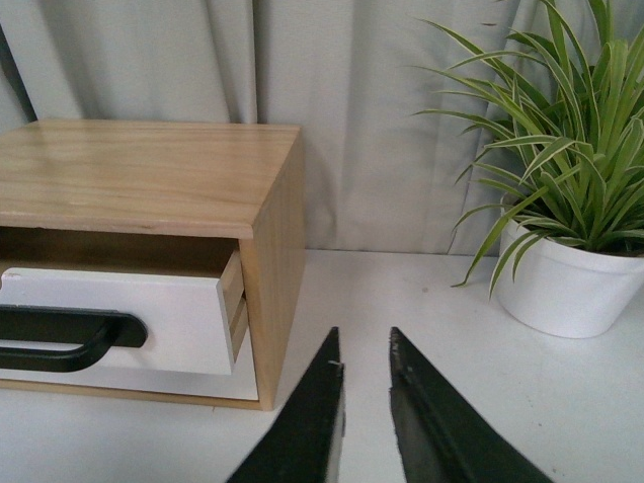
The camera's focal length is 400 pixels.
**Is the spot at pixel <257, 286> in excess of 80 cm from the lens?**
No.

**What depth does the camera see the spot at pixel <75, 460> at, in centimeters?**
35.6 cm.

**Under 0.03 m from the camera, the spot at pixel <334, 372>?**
No.

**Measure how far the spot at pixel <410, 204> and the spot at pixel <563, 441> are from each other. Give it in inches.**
13.4 in.

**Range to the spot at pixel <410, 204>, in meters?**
0.589 m.

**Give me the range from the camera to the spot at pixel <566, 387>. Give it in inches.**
16.7 in.

